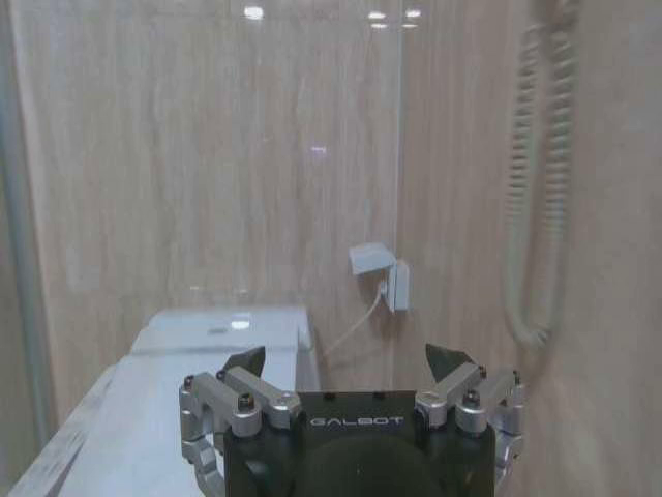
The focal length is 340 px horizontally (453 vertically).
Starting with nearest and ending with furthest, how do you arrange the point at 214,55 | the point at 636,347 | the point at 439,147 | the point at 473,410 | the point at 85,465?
the point at 473,410
the point at 636,347
the point at 85,465
the point at 439,147
the point at 214,55

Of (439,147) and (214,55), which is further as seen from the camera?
(214,55)

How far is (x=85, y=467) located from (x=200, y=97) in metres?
0.725

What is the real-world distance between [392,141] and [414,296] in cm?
36.3

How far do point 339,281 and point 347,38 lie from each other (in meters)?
0.536

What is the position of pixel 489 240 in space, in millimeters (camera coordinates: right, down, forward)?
(252, -14, 542)

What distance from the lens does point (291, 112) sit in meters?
0.981

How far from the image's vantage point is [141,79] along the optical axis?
0.956 metres

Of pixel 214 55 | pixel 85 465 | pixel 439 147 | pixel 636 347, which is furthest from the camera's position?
pixel 214 55

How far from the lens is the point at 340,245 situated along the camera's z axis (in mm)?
1039

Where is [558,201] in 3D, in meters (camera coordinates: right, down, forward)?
(0.259, -0.044, 0.386)

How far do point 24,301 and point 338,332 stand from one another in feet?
3.086

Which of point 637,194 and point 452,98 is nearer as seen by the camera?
point 637,194

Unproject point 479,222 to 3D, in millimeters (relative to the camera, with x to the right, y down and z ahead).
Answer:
(248, -39, 570)

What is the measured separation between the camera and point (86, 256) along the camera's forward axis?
3.309ft

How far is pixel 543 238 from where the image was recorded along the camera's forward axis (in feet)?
1.298

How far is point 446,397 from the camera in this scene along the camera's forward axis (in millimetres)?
150

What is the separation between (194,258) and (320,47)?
0.597m

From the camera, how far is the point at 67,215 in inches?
39.22

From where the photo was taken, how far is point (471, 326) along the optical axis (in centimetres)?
59.5

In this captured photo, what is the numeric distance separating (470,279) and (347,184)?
50.0cm

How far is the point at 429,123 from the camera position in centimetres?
78.7
